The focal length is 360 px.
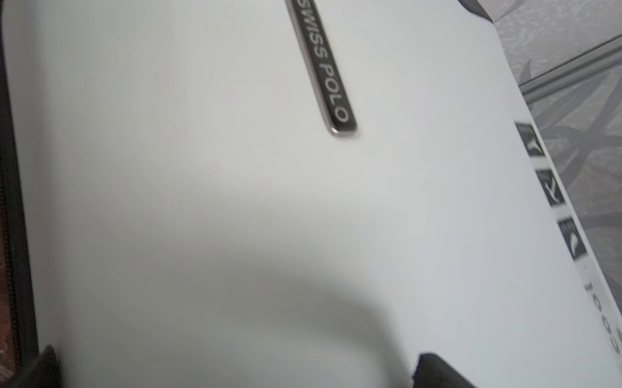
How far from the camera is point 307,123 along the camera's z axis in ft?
0.418

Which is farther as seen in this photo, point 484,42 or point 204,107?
point 484,42

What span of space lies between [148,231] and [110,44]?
5.2cm

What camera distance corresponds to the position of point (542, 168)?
237 millimetres

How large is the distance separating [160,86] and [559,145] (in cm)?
86.6

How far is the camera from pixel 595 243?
75.5cm

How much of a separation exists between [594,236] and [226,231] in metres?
0.833

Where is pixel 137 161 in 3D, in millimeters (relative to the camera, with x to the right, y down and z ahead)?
(-46, -8, 89)

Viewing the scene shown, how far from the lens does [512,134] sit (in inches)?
9.17

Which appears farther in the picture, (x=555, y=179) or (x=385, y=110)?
(x=555, y=179)

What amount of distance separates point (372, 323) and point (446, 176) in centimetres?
7.6

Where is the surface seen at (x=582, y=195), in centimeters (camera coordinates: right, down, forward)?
(47.7, -0.2, 77.2)

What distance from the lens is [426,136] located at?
17.1 cm

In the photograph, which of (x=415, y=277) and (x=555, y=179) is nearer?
(x=415, y=277)

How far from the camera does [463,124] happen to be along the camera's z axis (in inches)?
7.85

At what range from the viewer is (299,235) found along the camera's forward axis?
0.111m

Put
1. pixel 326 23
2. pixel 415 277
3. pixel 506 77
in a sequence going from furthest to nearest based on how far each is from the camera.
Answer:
pixel 506 77
pixel 326 23
pixel 415 277

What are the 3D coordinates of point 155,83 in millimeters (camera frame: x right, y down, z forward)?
(-45, -30, 97)

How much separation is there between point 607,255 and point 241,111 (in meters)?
0.825

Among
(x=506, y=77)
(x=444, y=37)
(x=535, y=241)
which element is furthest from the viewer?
(x=506, y=77)

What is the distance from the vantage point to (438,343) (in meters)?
0.135

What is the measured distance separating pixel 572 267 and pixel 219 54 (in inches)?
7.94

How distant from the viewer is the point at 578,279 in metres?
0.214
